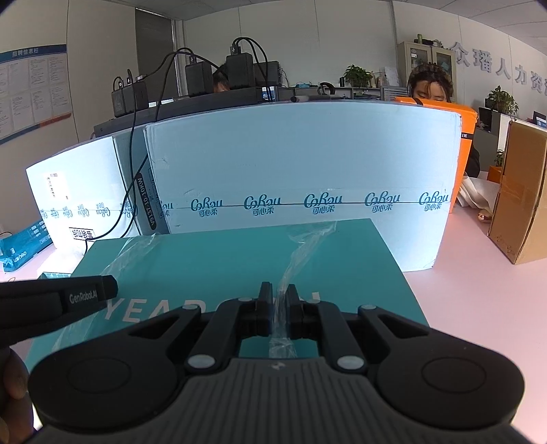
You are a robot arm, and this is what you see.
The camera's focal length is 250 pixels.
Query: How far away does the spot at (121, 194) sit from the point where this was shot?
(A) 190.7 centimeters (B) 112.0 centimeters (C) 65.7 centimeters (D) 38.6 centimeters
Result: D
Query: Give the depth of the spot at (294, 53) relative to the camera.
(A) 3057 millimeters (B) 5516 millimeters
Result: A
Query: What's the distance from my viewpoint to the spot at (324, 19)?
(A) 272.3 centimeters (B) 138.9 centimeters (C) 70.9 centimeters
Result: A
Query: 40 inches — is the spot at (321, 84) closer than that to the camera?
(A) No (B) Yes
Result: A
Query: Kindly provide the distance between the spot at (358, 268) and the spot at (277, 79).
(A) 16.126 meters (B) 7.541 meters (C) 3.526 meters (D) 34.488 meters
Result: C
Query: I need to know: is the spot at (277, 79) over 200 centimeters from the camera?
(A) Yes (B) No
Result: A
